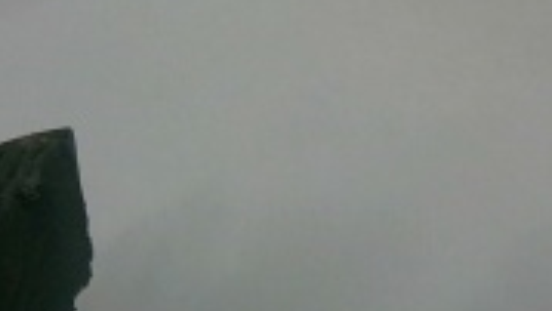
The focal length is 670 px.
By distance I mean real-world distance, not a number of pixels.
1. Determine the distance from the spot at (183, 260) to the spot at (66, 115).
About 5.8 cm
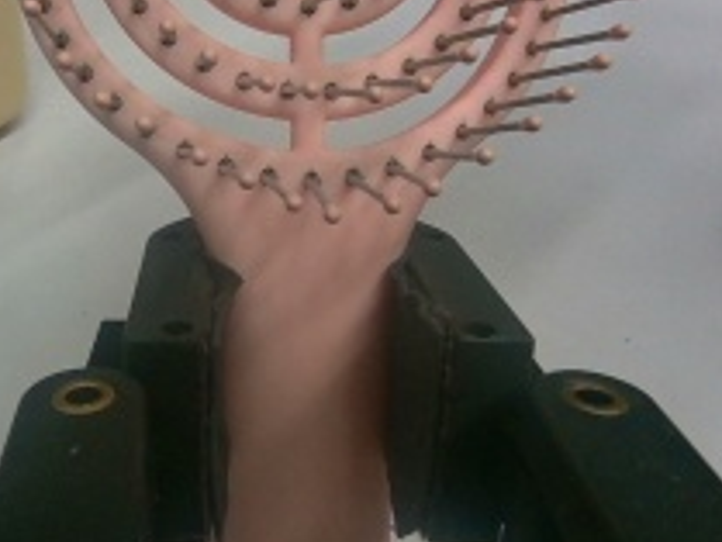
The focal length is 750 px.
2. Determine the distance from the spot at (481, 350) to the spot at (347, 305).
About 2.0 cm
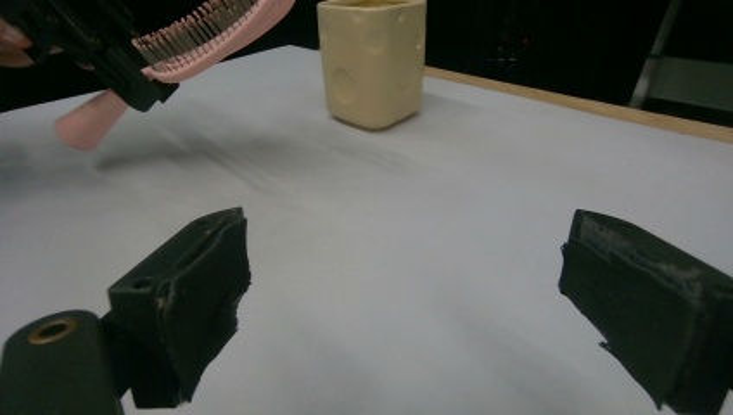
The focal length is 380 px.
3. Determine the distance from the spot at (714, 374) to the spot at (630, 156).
About 30.6 cm
